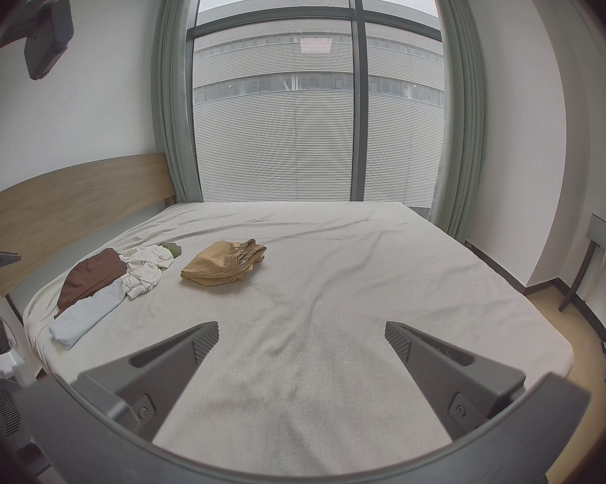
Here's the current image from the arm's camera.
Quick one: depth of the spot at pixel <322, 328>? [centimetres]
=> 37.2 centimetres
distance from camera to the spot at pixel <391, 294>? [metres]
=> 0.454 metres
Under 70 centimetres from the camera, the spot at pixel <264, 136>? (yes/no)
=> No
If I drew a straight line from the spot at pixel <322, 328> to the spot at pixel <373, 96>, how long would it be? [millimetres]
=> 1526 millimetres
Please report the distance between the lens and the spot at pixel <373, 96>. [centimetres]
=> 105.7 centimetres
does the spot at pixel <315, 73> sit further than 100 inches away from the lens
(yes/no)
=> No
